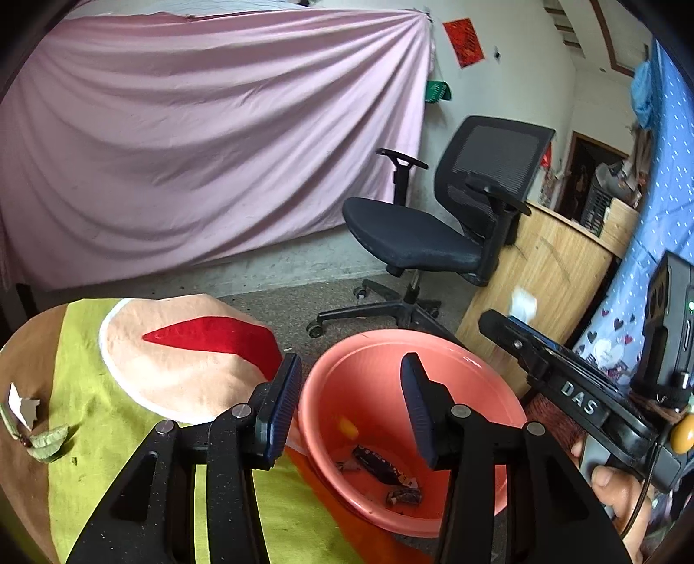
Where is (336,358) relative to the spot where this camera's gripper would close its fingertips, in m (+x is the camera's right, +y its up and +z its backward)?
(-0.014, -0.044, -0.183)

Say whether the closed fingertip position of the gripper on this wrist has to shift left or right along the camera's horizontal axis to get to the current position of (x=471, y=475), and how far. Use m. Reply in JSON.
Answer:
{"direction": "right", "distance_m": 0.031}

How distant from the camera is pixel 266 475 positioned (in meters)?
0.14

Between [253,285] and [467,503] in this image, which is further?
[253,285]

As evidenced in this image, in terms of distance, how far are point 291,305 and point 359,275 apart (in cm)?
47.6

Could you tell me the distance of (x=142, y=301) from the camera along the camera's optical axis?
9.53 inches

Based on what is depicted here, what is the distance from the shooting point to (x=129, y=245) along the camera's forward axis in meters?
0.69

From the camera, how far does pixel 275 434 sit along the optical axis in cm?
7.2

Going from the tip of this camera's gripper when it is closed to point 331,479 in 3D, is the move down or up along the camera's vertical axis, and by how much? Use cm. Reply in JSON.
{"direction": "down", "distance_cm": 11.7}

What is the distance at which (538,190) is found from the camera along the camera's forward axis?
2.37m

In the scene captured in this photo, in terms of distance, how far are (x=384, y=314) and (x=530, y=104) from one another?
7.907 feet

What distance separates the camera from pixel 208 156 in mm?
736

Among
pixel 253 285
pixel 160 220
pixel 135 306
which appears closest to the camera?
pixel 135 306

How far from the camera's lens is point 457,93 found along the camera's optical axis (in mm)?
1146

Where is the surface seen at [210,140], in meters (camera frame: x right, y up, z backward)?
(-0.466, 0.514, -0.705)

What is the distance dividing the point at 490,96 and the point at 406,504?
85.00 inches

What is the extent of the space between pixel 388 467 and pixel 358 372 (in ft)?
0.80

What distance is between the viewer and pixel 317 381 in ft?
0.89

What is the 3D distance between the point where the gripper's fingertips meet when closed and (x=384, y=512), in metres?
0.14

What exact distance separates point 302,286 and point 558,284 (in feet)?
3.68

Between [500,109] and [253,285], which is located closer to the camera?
[253,285]

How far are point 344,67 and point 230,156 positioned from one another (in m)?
0.58

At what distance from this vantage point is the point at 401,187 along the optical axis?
1.01 m

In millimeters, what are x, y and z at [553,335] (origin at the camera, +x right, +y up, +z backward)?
(674, -140, -678)

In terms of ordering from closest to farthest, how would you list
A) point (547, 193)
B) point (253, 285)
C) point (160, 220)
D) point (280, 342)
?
point (160, 220) < point (280, 342) < point (253, 285) < point (547, 193)

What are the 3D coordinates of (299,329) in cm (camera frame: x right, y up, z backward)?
(-20.2, -15.0, -107.9)
